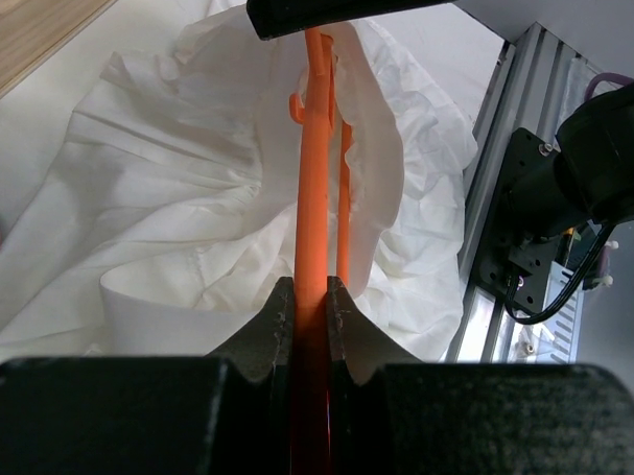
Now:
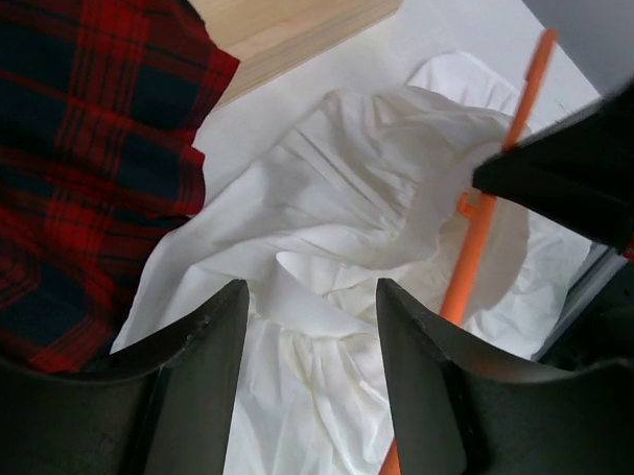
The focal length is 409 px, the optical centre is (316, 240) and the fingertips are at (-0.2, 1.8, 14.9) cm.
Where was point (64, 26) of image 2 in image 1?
out of view
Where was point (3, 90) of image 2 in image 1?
out of view
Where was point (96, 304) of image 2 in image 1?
out of view
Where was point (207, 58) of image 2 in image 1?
out of view
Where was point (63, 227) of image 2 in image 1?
out of view
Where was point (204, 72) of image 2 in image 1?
out of view
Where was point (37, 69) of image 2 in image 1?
out of view
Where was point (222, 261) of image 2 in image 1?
[33, 320]
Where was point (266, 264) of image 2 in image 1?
[99, 297]
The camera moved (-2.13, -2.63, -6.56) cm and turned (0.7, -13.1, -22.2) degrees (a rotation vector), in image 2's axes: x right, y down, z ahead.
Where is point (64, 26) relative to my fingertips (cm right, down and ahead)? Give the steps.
Same point in image 1: out of view, so can't triangulate
Estimated depth ~ 25.1 cm
Right of the camera ~ -15.7 cm
Down from the camera ~ -13.3 cm
From the fingertips = (right, down, depth) - fingertips = (-15.7, -13.3, 25.1) - (-0.2, 1.8, 14.9) = (-15.5, -15.1, 10.2) cm
Between the fingers? no
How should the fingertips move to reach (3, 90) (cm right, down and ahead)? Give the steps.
Same point in image 1: out of view, so can't triangulate
Estimated depth ~ 23.7 cm
Right of the camera ~ -18.4 cm
Down from the camera ~ -8.8 cm
From the fingertips = (right, down, depth) - fingertips = (-18.4, -8.8, 23.7) - (-0.2, 1.8, 14.9) = (-18.2, -10.6, 8.8) cm
Between the fingers? no
